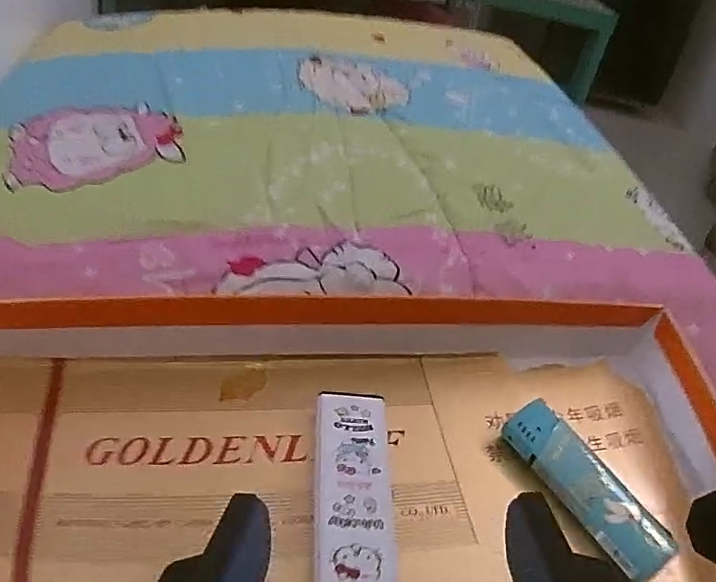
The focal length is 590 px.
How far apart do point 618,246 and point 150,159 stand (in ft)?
0.940

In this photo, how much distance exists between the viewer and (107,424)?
0.642ft

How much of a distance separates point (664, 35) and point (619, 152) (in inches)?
23.14

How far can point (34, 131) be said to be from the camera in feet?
1.115

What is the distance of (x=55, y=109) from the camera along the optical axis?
0.364 metres

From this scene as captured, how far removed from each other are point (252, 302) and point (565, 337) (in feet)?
0.441

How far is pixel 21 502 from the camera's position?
164mm

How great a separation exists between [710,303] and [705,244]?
1298mm

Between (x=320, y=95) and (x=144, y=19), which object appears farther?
(x=144, y=19)

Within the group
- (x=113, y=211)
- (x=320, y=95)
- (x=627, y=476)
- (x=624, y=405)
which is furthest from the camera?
(x=320, y=95)

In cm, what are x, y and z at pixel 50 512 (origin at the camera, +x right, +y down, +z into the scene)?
(-10.2, 6.9, 16.4)

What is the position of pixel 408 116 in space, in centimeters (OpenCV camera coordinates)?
(3.5, -12.7, 41.2)

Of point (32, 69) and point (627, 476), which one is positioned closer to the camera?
point (627, 476)

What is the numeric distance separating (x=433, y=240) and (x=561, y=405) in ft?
0.370

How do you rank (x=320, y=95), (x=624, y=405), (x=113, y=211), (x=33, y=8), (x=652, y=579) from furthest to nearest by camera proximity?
(x=33, y=8)
(x=320, y=95)
(x=113, y=211)
(x=624, y=405)
(x=652, y=579)

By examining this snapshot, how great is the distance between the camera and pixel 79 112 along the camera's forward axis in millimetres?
362

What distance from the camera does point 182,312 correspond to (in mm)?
207

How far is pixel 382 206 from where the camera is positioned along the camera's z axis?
32.1cm

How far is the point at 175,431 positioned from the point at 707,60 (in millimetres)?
2333

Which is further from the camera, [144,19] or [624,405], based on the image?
[144,19]

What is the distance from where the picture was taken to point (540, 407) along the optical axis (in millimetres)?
215

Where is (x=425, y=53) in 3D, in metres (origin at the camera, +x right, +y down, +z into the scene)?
(0.061, -0.227, 0.525)

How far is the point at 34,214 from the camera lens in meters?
0.278
